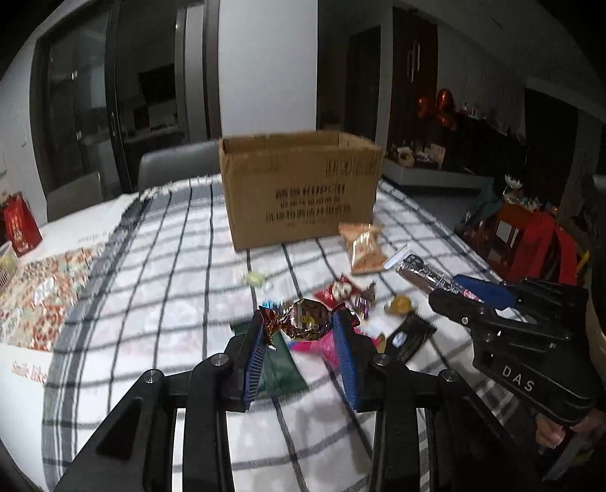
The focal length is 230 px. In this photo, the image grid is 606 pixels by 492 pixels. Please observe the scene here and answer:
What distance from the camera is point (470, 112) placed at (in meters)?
1.967

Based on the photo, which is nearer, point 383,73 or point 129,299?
point 129,299

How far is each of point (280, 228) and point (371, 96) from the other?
2.863m

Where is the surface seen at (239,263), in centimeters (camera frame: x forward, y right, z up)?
(32.4, -8.7, -0.9)

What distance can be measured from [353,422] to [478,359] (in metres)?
0.128

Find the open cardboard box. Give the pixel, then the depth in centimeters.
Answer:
(301, 186), 30.3 centimeters

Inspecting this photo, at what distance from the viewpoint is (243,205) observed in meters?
0.297

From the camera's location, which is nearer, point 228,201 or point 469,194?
point 228,201

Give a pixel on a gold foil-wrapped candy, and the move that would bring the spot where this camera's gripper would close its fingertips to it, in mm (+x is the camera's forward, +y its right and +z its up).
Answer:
[305,321], offset (-8, 3, 0)

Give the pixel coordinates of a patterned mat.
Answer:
(42,291)

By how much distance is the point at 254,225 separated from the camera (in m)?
0.322

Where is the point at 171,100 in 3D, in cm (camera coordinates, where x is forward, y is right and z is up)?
(244.8, -188.4, 231.1)

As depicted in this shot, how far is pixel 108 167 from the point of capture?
3.706ft

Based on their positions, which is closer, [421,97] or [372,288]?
[372,288]

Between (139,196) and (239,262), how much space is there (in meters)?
0.504

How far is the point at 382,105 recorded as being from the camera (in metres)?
2.107

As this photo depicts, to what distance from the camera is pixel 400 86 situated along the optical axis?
1.794 metres

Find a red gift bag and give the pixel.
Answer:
(21,227)

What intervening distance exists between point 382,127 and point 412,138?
1.220 feet

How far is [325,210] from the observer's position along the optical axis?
34.1 centimetres

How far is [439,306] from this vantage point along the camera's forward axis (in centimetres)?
14.1
